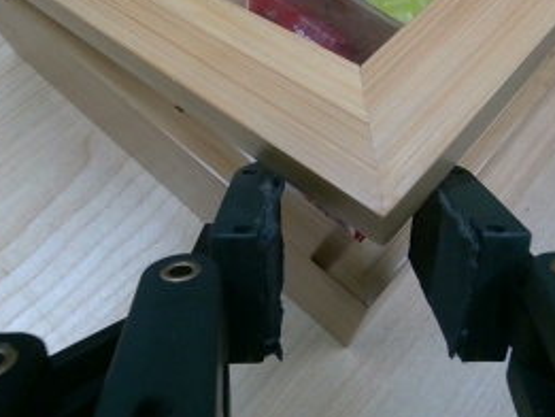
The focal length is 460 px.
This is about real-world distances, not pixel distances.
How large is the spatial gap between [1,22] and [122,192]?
0.316ft

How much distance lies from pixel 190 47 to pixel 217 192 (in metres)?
0.045

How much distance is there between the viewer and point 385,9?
6.21 inches

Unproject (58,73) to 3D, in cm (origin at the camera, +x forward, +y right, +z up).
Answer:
(20.3, -9.2, 5.7)

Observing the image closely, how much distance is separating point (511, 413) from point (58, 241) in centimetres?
19.7

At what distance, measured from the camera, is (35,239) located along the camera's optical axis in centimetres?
20.8

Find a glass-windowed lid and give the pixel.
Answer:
(313, 90)

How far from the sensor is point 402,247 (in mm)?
106

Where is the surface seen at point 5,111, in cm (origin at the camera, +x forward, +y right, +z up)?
(23.9, -13.3, 4.8)

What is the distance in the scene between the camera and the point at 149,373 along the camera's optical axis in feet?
0.187

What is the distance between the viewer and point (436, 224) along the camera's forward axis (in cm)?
8.9

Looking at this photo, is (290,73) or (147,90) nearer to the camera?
(290,73)

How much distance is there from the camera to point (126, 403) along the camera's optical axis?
53 millimetres

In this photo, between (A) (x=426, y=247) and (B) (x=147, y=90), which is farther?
(B) (x=147, y=90)

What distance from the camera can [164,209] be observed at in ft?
0.688

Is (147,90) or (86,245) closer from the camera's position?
(147,90)

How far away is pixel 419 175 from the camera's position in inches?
3.31

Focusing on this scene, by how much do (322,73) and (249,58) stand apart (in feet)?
0.055
